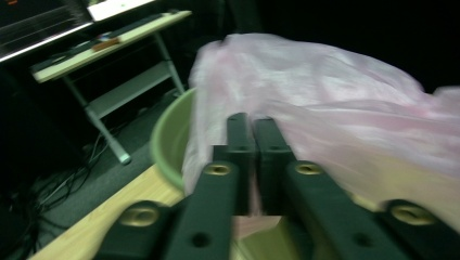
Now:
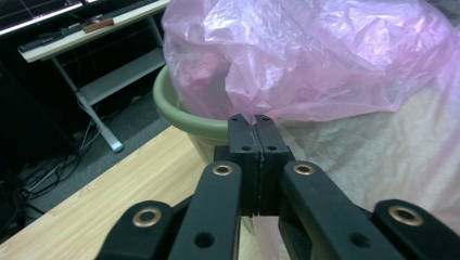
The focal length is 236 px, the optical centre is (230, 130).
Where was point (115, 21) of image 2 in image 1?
[122, 38]
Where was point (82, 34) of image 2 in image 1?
[91, 52]
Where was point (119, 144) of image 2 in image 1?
[127, 156]
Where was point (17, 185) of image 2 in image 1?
[30, 198]
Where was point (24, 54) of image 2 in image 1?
[36, 75]
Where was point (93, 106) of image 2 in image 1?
[102, 119]
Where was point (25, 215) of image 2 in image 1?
[38, 227]
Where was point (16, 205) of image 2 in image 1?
[30, 218]
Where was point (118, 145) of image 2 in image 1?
[126, 157]
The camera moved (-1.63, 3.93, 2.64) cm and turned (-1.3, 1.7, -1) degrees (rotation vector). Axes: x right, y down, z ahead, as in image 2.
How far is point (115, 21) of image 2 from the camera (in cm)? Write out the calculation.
Match in image 1: (122, 38)
Lens distortion: small
Without the rotation = (122, 38) rotated by (1.3, -1.7, 1) degrees = (114, 28)
Disparity in y = 28 − 21 = 7 px, too small to triangulate
Depth ≈ 135.7 cm
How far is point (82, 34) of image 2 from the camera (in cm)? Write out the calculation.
Match in image 1: (91, 52)
Lens distortion: small
Without the rotation = (91, 52) rotated by (1.3, -1.7, 1) degrees = (82, 42)
Disparity in y = 42 − 34 = 8 px, too small to triangulate
Depth ≈ 126.4 cm
